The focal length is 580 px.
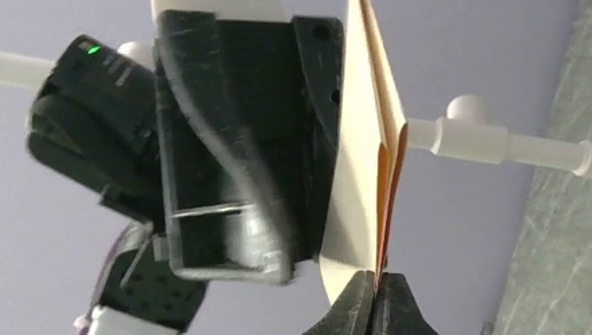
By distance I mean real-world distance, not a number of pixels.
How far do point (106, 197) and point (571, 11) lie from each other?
63.4cm

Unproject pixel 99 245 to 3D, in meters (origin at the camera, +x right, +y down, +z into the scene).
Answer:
(-0.272, 0.113, 0.880)

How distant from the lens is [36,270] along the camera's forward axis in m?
0.90

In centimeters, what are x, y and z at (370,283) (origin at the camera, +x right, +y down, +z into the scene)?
(1.7, 2.6, 13.0)

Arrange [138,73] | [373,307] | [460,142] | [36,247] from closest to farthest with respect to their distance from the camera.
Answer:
[373,307] < [138,73] < [460,142] < [36,247]

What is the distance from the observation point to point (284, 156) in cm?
23.6

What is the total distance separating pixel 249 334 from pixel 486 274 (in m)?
0.35

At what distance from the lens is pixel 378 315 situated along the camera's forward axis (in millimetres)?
106

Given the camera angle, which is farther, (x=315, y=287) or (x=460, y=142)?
(x=315, y=287)

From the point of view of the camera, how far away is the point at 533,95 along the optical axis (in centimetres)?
73.9

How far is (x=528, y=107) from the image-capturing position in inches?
29.18

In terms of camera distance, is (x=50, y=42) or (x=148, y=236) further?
(x=50, y=42)

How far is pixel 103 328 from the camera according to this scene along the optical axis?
0.39 meters

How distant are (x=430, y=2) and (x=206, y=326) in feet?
1.74

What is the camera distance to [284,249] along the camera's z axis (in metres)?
0.17

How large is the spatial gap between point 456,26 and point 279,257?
25.07 inches

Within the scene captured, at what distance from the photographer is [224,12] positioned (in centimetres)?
26.1

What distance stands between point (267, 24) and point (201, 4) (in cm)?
3.1

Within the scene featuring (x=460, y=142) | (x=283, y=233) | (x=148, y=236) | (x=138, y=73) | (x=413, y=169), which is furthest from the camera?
(x=413, y=169)

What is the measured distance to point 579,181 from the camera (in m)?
0.60

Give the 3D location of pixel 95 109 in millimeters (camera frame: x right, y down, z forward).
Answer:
(-95, -27, 306)

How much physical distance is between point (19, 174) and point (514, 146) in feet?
2.24

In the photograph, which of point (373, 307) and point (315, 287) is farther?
point (315, 287)
